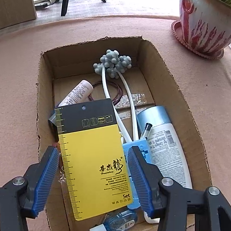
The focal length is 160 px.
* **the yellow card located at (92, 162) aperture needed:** 1.8 inches.
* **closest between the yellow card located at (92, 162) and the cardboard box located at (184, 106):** The yellow card.
